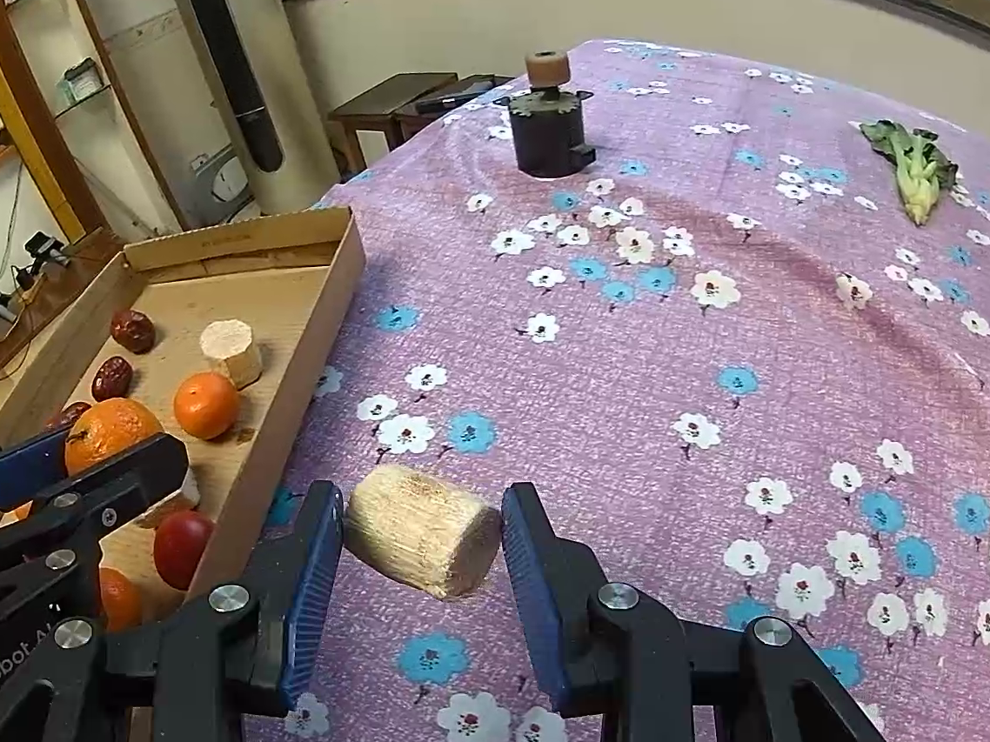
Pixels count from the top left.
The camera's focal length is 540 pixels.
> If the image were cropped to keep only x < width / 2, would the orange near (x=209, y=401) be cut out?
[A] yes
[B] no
[B] no
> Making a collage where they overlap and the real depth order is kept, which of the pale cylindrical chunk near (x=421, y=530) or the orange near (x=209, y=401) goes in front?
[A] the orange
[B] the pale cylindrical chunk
[B] the pale cylindrical chunk
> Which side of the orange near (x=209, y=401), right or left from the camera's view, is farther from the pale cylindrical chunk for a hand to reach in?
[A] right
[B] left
[B] left
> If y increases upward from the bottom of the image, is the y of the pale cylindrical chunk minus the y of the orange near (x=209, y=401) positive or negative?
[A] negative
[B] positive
[A] negative
